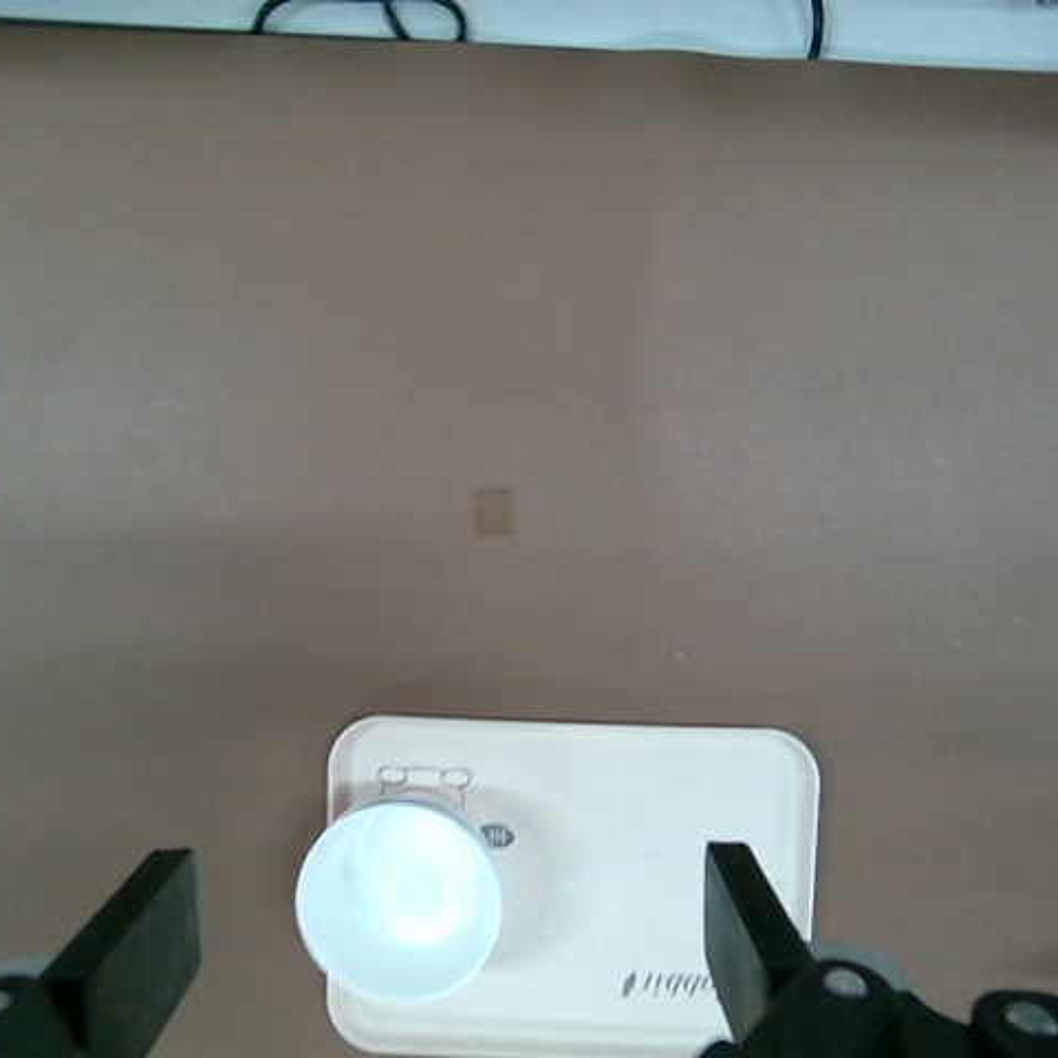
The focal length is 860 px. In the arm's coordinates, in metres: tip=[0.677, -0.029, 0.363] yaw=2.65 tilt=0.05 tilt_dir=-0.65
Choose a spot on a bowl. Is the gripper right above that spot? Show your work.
Bowl: at (400, 900)
Spot straight below the gripper: (525, 590)
Error right in the picture ~ -0.082 m
Error up in the picture ~ -0.192 m
Picture right, in the arm's axes = (cos(yaw), sin(yaw)) = (cos(2.65), sin(2.65)) = (-0.882, 0.472)
Picture up, in the arm's axes = (-sin(yaw), cos(yaw)) = (-0.472, -0.882)
Move = error right * picture right + error up * picture up = -0.082 * (-0.882, 0.472) + (-0.192) * (-0.472, -0.882) = (0.163, 0.131) m
Target = tip + move = (0.677, -0.029) + (0.163, 0.131) = (0.840, 0.102) m
Length of the move = sqrt(0.163**2 + 0.131**2) = 0.209 m
Lined up (within 0.02 m)? 0.209 >= 0.02, so no
